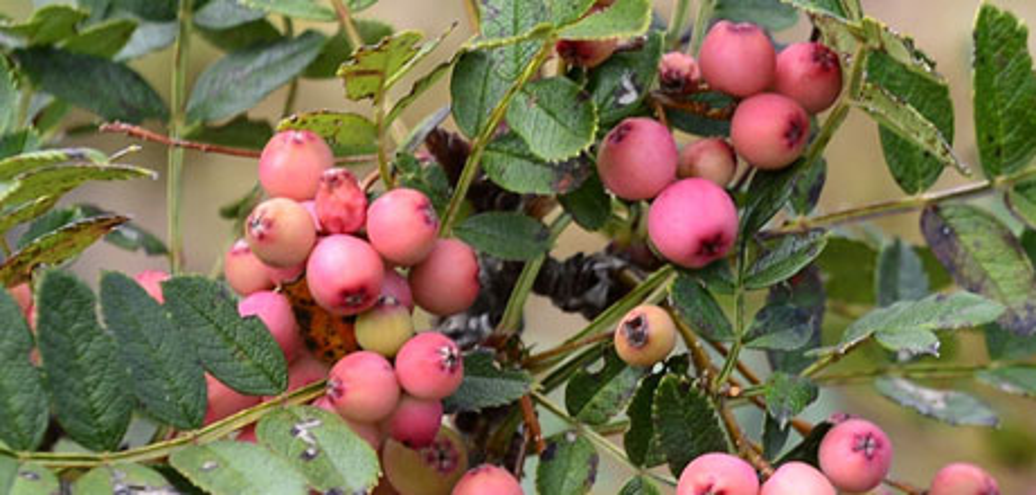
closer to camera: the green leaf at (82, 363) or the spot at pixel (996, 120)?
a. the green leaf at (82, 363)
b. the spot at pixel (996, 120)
a. the green leaf at (82, 363)
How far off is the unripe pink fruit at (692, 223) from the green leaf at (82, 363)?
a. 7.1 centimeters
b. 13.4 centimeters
a. 7.1 centimeters
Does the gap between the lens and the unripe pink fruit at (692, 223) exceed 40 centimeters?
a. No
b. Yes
a. No
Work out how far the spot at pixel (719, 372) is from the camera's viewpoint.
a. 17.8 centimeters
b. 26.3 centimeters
b. 26.3 centimeters
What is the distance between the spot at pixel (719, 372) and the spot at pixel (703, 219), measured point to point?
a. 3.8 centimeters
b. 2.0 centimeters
b. 2.0 centimeters
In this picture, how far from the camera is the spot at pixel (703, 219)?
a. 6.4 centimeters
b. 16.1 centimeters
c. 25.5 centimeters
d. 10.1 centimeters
c. 25.5 centimeters
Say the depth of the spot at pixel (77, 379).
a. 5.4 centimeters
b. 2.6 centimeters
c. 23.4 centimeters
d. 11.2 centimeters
c. 23.4 centimeters
